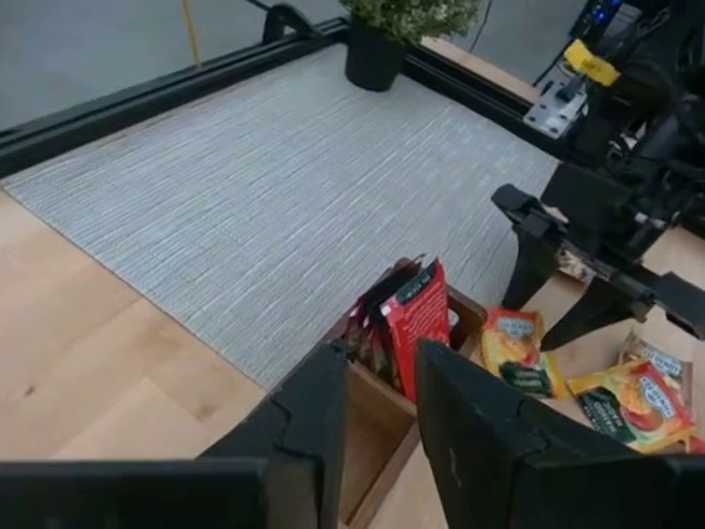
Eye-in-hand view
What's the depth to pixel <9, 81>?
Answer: Around 172.6 cm
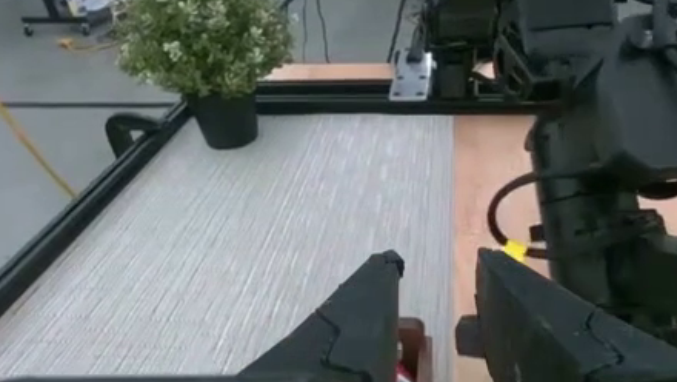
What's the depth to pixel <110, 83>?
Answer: Around 313.8 cm
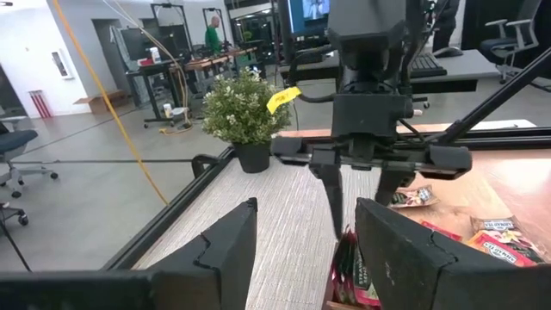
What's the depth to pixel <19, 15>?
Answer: Around 486.0 cm
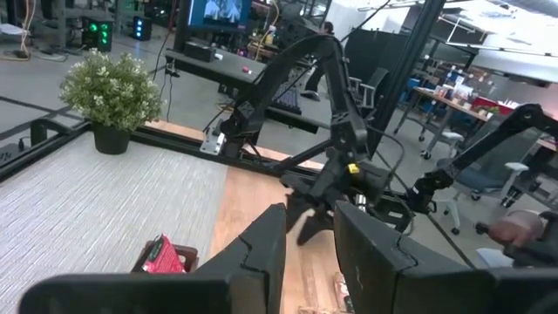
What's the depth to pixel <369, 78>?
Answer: Around 465.4 cm
